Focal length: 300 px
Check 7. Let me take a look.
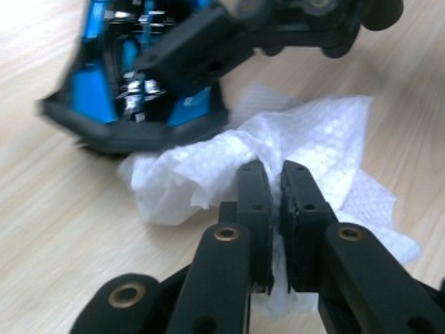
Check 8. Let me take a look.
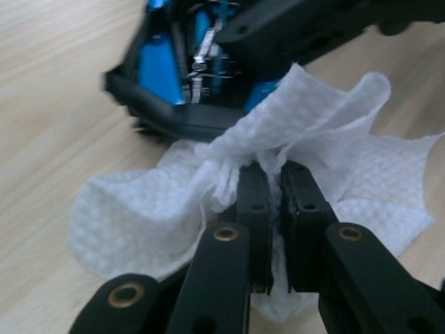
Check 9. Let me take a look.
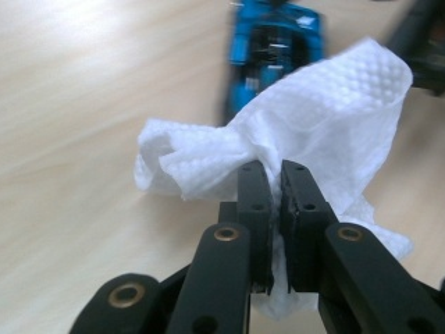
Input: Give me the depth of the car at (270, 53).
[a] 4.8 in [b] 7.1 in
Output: b
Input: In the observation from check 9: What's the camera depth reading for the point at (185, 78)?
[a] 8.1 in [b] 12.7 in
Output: a
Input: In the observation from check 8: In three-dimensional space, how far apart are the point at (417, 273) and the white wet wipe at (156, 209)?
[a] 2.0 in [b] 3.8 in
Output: b
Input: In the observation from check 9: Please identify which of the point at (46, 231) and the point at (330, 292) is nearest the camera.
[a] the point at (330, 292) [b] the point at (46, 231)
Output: a
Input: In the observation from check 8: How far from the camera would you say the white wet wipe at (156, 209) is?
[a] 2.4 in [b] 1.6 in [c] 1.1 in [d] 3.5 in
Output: d
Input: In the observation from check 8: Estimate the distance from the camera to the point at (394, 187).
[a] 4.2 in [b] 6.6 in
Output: a
